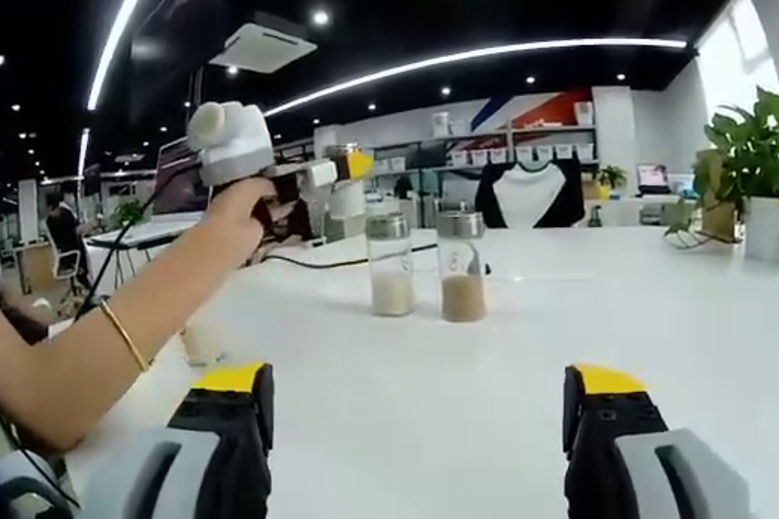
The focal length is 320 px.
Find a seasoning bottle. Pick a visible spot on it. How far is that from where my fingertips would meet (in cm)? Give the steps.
Where the fingertips would meet: at (443, 355), depth ≈ 12.8 cm
Seasoning bottle: at (459, 228), depth ≈ 34.3 cm
Forward = object depth - fingertip depth = 34.3 - 12.8 = 21.5 cm
Right of the fingertips ≈ 3.5 cm
Down from the fingertips ≈ -5.4 cm
Distance = √(forward² + right² + down²) = √(21.5² + 3.5² + (-5.4)²) = 22.4 cm
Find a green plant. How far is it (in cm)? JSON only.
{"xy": [612, 175], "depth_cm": 266.4}
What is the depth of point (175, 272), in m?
0.184
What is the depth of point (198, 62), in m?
0.524
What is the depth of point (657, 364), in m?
0.196
